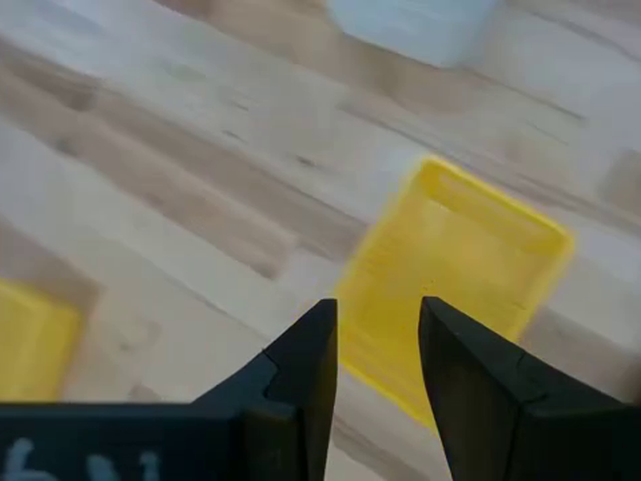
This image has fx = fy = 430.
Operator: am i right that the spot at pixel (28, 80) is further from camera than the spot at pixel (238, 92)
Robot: Yes.
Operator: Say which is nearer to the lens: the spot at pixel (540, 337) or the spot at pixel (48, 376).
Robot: Of the spot at pixel (540, 337) and the spot at pixel (48, 376), the one in front from the camera's view is the spot at pixel (540, 337).
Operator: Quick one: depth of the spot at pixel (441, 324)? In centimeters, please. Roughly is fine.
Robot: The spot at pixel (441, 324) has a depth from the camera of 9 centimeters.
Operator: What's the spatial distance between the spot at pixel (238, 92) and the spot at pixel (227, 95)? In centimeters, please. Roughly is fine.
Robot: Taking depth into account, the spot at pixel (238, 92) and the spot at pixel (227, 95) are 1 centimeter apart.
